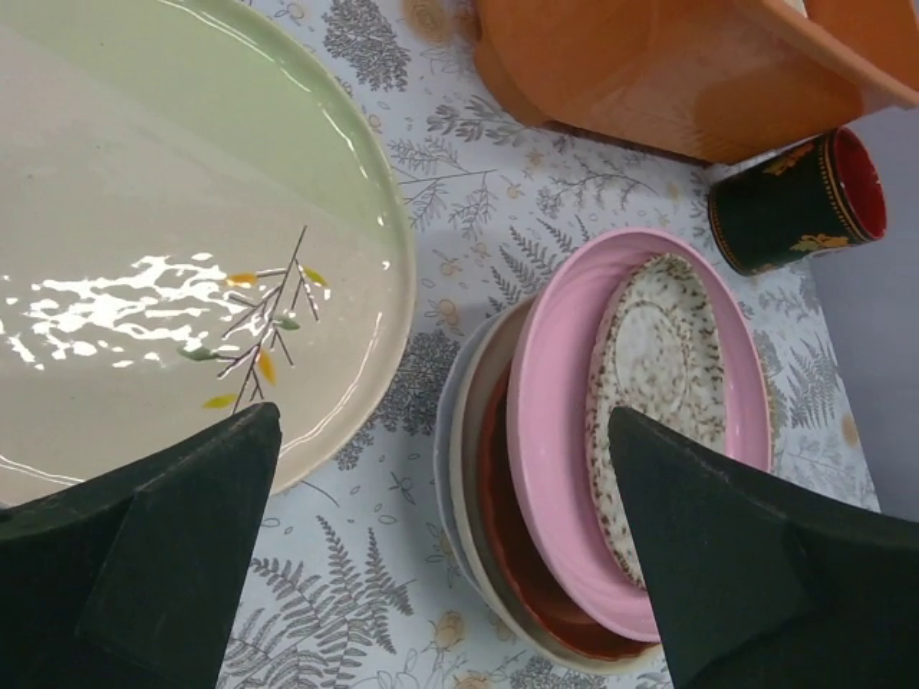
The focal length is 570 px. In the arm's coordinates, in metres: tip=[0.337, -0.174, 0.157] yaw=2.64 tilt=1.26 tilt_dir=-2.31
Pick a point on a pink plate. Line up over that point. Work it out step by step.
Pink plate: at (550, 366)
Going straight down, the gripper lands at: (300, 453)
Gap right in the picture ≈ 0.100 m
Gap up in the picture ≈ 0.044 m
Picture right, in the arm's axes = (cos(yaw), sin(yaw)) = (cos(2.64), sin(2.64)) = (-0.877, 0.481)
Picture up, in the arm's axes = (-sin(yaw), cos(yaw)) = (-0.481, -0.877)
Move = gap right · picture right + gap up · picture up = 0.100 · (-0.877, 0.481) + 0.044 · (-0.481, -0.877) = (-0.109, 0.010) m
Target = tip + move = (0.337, -0.174) + (-0.109, 0.010) = (0.228, -0.164) m
Distance to move = √((-0.109)² + 0.010²) = 0.109 m
Lined up to begin with (within 0.02 m)? 0.109 ≥ 0.02, so no
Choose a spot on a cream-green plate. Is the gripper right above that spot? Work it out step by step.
Cream-green plate: at (208, 251)
Going straight down, the gripper lands at: (300, 453)
Gap right in the picture ≈ -0.046 m
Gap up in the picture ≈ 0.073 m
Picture right, in the arm's axes = (cos(yaw), sin(yaw)) = (cos(2.64), sin(2.64)) = (-0.877, 0.481)
Picture up, in the arm's axes = (-sin(yaw), cos(yaw)) = (-0.481, -0.877)
Move = gap right · picture right + gap up · picture up = -0.046 · (-0.877, 0.481) + 0.073 · (-0.481, -0.877) = (0.005, -0.086) m
Target = tip + move = (0.337, -0.174) + (0.005, -0.086) = (0.342, -0.260) m
Distance to move = √(0.005² + (-0.086)²) = 0.086 m
Lined up (within 0.02 m)? 0.086 ≥ 0.02, so no
